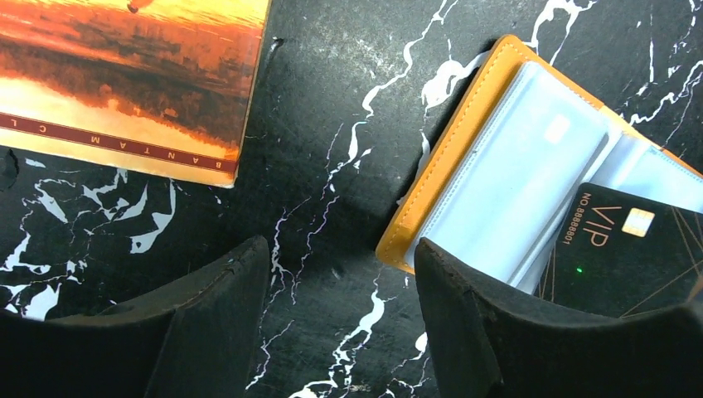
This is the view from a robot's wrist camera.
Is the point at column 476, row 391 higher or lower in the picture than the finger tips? The point at column 476, row 391 is lower in the picture.
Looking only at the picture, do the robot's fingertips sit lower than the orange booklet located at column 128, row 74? Yes.
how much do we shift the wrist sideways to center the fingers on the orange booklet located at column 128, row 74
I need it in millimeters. Something like 61mm left.
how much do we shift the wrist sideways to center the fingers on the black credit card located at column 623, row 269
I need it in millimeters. Something like 123mm right.
